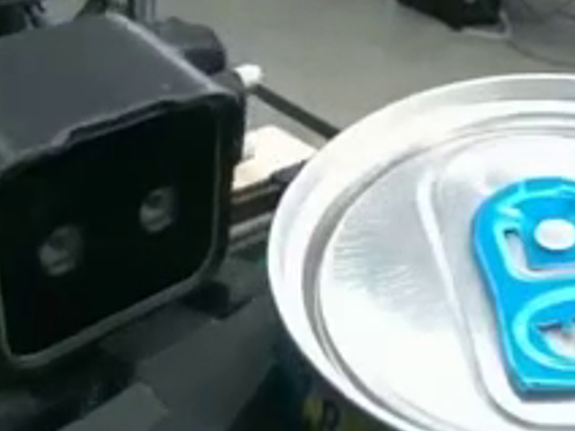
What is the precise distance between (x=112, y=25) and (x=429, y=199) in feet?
0.33

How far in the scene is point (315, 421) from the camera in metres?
0.08

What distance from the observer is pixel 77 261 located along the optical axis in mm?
158

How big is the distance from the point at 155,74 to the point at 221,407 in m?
0.10

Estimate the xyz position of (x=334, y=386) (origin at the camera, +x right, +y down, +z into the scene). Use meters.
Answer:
(0.004, 0.013, 0.071)

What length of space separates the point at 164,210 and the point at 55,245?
19 millimetres

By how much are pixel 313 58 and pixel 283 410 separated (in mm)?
3309

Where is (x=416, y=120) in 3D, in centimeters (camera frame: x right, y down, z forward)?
(1.4, -1.0, 9.1)

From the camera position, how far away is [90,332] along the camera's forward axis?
6.62 inches

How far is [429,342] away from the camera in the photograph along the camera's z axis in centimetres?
7.5

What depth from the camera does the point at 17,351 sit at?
6.35 inches

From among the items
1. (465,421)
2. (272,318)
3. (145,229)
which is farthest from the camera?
(145,229)

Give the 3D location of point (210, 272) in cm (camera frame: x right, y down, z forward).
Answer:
(-1.4, 1.1, 17.9)

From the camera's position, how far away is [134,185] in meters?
0.16

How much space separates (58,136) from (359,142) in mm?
69

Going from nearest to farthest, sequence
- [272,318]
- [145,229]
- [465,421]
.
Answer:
[465,421]
[272,318]
[145,229]

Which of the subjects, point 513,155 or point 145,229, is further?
point 145,229

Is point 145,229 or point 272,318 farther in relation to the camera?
point 145,229

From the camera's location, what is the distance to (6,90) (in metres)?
0.15

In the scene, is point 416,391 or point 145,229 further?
point 145,229

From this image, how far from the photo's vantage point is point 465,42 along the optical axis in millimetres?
3498

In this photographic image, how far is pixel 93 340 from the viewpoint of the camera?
0.555ft

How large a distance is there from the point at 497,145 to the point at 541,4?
3.90 meters
